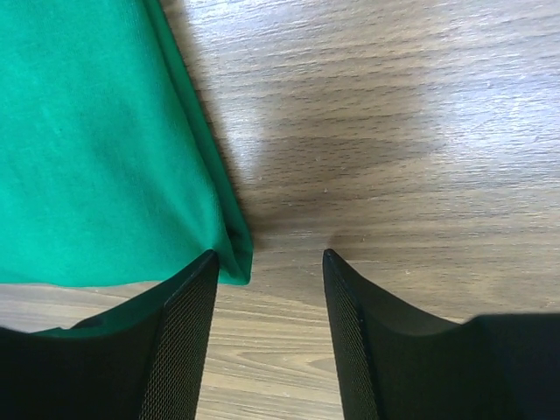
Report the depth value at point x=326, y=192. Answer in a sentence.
Point x=326, y=192 sits 13.6 cm from the camera.
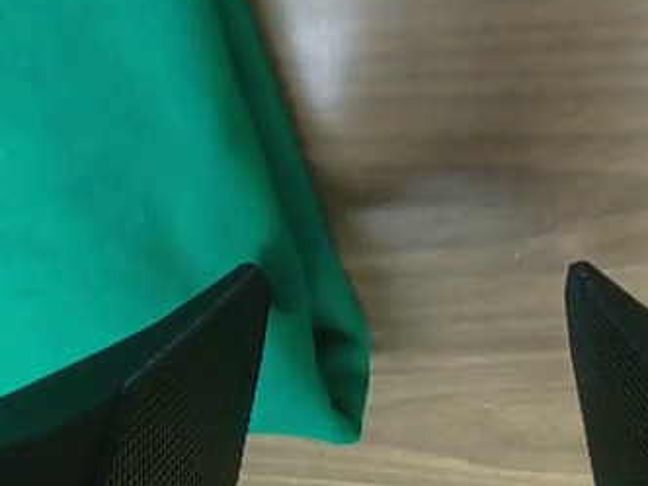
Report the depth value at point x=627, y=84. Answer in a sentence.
Point x=627, y=84 sits 13.0 cm from the camera.
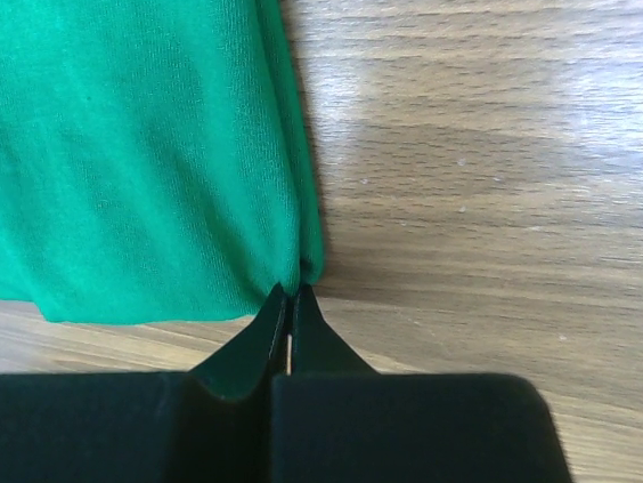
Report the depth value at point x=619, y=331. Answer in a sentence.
Point x=619, y=331 sits 12.7 cm from the camera.
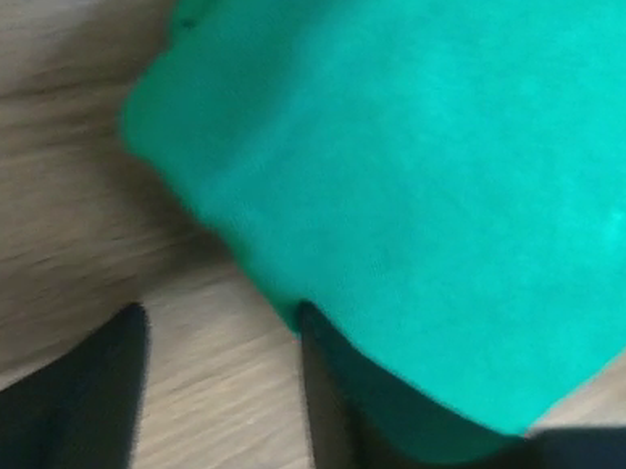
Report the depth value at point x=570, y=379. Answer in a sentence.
Point x=570, y=379 sits 20.4 cm from the camera.
